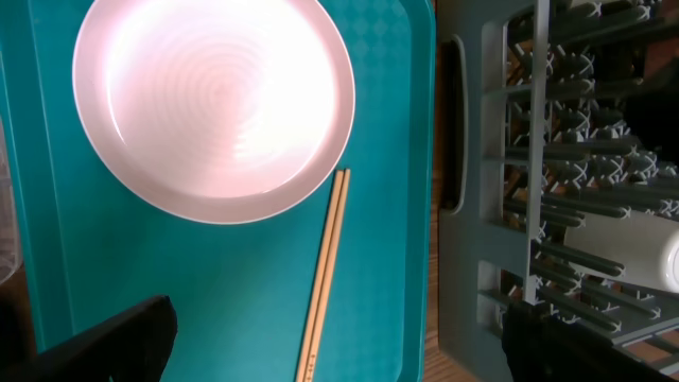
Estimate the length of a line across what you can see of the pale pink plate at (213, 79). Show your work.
Actual size ≈ 18.3 cm
Edge pixels: (79, 111), (353, 111)
Size in the image = 353 − 79 = 274 px
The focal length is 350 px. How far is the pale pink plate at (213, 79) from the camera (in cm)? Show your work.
Distance = focal length × actual size ÷ size in the image = 350 × 18.3 ÷ 274 = 23.4 cm
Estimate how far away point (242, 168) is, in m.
0.266
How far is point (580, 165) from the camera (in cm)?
34.7
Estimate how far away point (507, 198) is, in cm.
34.0
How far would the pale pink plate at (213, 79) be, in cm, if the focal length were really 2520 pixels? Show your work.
Distance = focal length × actual size ÷ size in the image = 2520 × 18.3 ÷ 274 = 168.3 cm
